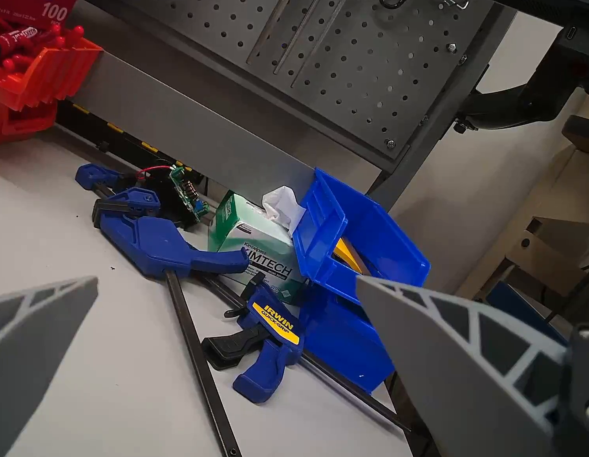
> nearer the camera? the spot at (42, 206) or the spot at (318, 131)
spot at (42, 206)
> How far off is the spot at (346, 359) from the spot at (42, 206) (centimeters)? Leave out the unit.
35.6
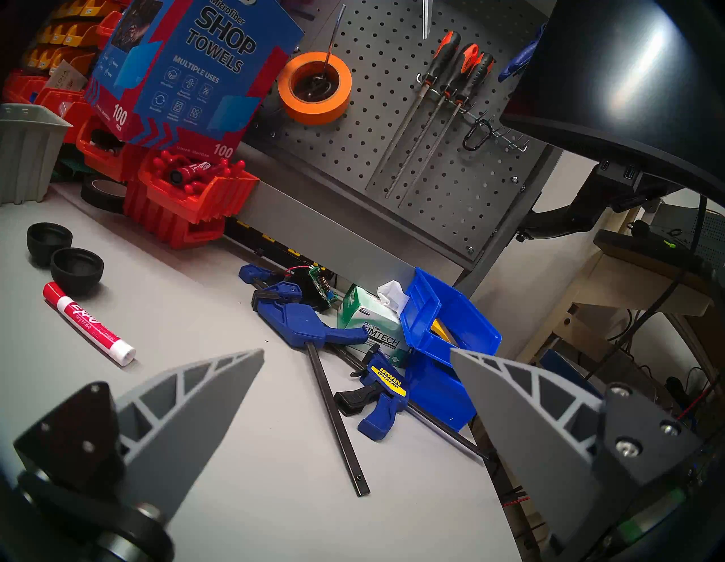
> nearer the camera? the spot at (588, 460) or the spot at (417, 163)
spot at (588, 460)
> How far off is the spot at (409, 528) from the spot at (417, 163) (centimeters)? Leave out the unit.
50.7
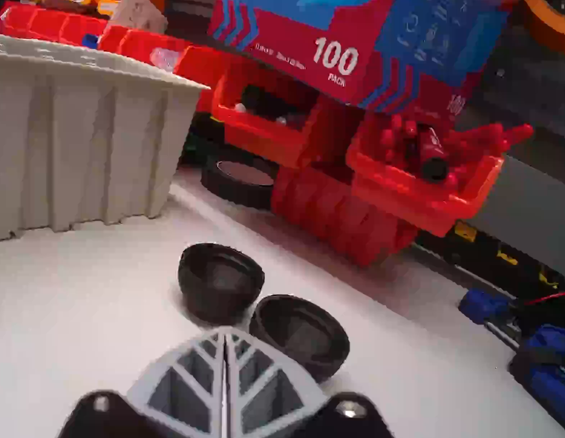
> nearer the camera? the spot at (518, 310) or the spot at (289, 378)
spot at (289, 378)
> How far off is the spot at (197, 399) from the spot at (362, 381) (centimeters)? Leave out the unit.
16.9
